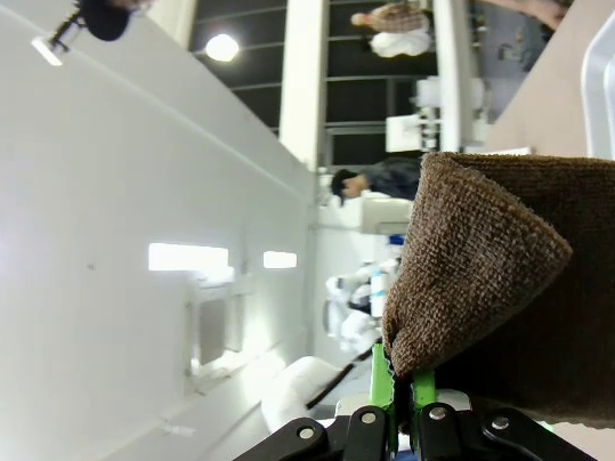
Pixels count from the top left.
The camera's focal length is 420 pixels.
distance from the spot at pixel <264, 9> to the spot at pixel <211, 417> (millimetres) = 5741
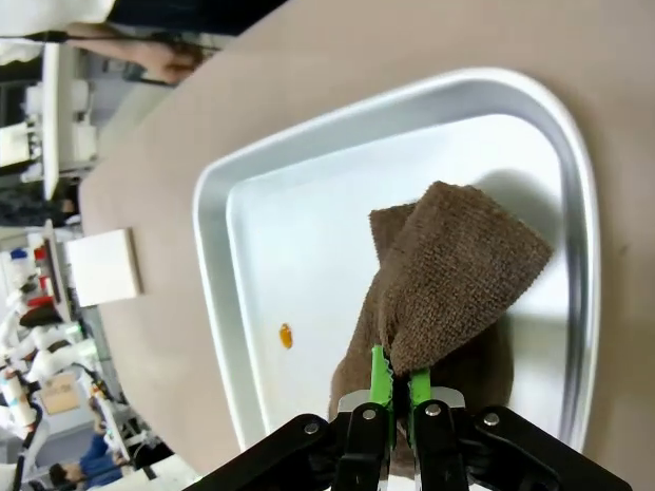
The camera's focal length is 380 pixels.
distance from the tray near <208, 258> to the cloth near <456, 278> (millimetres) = 249
